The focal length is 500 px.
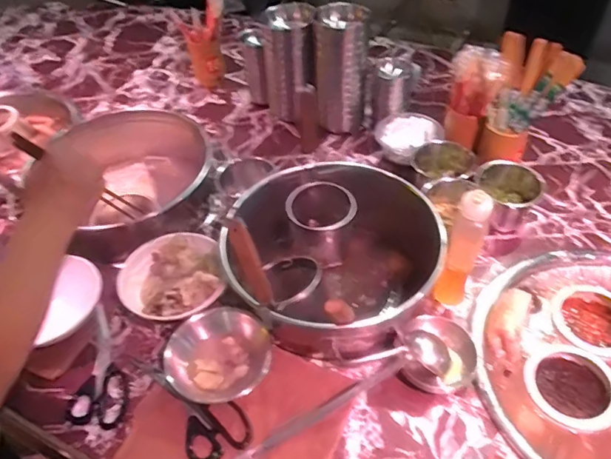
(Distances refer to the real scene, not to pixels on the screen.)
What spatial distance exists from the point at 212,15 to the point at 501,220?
0.873 meters

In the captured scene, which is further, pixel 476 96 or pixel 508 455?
pixel 476 96

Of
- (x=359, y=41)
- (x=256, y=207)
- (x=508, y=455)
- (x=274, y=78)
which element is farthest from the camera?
(x=274, y=78)

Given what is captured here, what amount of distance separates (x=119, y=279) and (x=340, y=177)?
1.467ft

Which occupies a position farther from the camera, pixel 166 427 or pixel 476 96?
pixel 476 96

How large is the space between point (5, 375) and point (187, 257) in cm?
44.6

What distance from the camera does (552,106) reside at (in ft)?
3.986

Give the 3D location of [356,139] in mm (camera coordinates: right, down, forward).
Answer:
(119, -212, 1180)

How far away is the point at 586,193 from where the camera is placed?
1.008 metres

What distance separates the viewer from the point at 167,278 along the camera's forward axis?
85.5cm

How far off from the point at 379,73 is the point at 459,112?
0.215m

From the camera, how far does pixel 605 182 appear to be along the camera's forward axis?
1.029m

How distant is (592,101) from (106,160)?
1.180m

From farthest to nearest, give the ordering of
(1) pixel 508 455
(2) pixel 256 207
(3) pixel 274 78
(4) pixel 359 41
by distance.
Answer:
(3) pixel 274 78 → (4) pixel 359 41 → (2) pixel 256 207 → (1) pixel 508 455

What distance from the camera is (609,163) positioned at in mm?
1076

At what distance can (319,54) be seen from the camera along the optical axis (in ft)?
3.564

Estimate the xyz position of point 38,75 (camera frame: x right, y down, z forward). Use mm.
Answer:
(-770, -445, 1446)

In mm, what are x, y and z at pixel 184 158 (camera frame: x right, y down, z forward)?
(-296, -174, 1224)

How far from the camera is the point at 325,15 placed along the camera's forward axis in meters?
1.047

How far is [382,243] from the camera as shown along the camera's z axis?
0.989 m

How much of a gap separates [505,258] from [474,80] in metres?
0.334

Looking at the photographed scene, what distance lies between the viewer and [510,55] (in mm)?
958

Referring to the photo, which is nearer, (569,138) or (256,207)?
(256,207)
